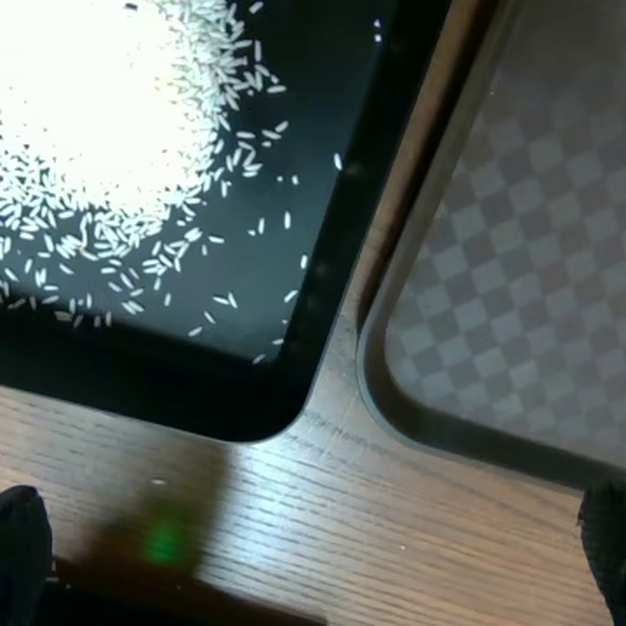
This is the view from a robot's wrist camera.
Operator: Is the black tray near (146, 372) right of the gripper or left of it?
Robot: left
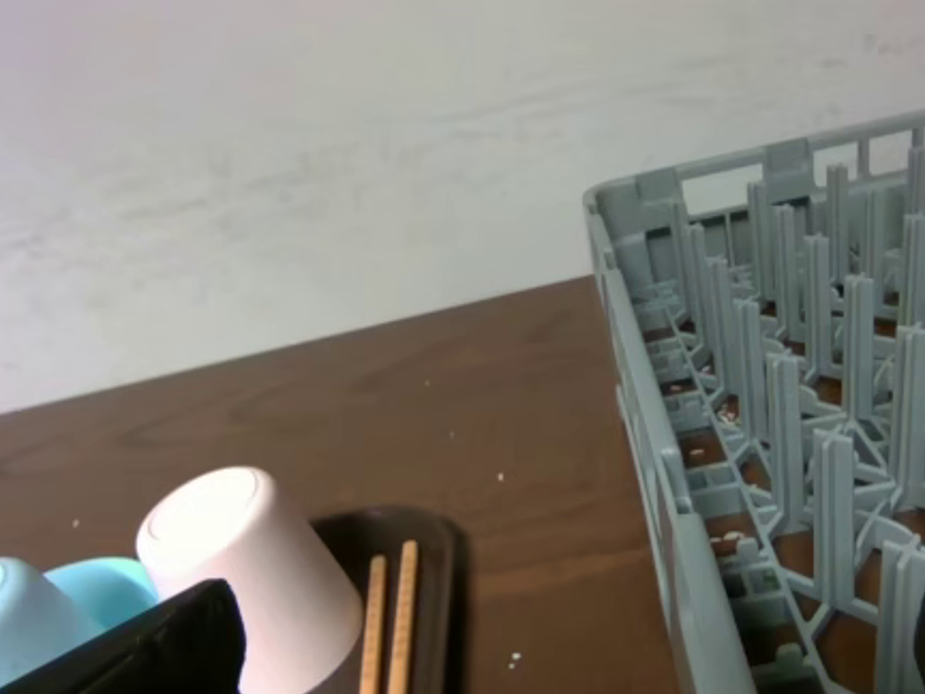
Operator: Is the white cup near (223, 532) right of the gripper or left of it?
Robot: left
